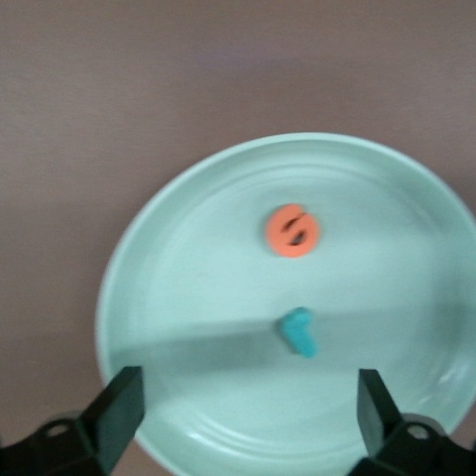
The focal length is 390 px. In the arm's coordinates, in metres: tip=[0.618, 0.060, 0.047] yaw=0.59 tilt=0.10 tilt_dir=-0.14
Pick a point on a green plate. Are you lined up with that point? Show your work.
Green plate: pixel (397, 282)
Where the gripper would land: (252, 333)
Error right in the picture ≈ 0.080 m
Error up in the picture ≈ 0.027 m
Picture right, in the arm's axes = (cos(yaw), sin(yaw)) = (cos(0.59), sin(0.59)) = (0.831, 0.556)
Picture up, in the arm's axes = (-sin(yaw), cos(yaw)) = (-0.556, 0.831)
Move = error right × picture right + error up × picture up = 0.080 × (0.831, 0.556) + 0.027 × (-0.556, 0.831) = (0.051, 0.067) m
Target = tip + move = (0.618, 0.060) + (0.051, 0.067) = (0.669, 0.127) m
Length of the move = √(0.051² + 0.067²) = 0.084 m
Lined up (within 0.02 m)? 0.084 ≥ 0.02, so no
